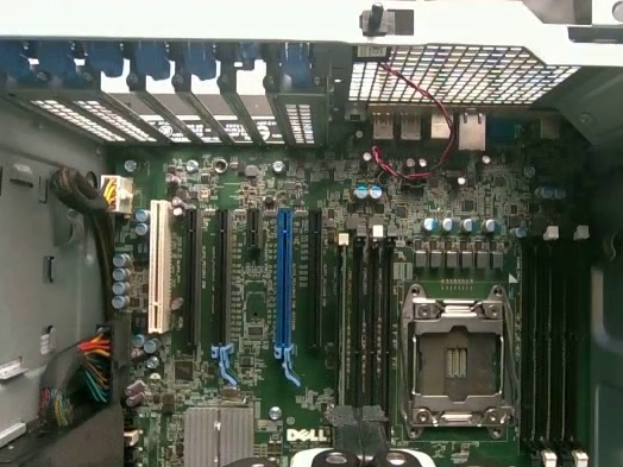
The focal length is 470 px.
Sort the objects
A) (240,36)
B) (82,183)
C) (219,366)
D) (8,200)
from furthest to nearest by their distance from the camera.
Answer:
1. (219,366)
2. (82,183)
3. (8,200)
4. (240,36)

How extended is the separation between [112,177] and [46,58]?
0.105 m

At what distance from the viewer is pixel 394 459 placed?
9.8 centimetres

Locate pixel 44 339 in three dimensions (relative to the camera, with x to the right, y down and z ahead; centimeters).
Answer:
(-14.6, 5.8, 26.0)

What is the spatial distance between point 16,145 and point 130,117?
5.6cm

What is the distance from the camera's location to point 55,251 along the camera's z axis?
0.885ft

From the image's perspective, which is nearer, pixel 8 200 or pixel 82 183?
pixel 8 200

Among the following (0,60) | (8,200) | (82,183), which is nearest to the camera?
(0,60)

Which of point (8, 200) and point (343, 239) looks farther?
point (343, 239)

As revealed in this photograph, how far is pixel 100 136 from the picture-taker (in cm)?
29.7

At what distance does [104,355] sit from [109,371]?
0.011 m

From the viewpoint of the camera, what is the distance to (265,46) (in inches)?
8.02

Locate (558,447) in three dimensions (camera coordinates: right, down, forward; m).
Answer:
(0.164, 0.142, 0.297)

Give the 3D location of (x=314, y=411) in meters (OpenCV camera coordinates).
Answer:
(0.002, 0.120, 0.313)

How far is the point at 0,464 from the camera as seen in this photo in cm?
20.3

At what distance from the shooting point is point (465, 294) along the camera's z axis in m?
0.313

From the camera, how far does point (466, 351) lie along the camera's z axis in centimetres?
30.9

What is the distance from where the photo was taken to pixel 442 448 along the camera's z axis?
30.9cm

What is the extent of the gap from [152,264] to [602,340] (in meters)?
0.300

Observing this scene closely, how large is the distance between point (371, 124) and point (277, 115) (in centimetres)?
9.3

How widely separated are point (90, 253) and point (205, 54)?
17.2cm

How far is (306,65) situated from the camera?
202 millimetres
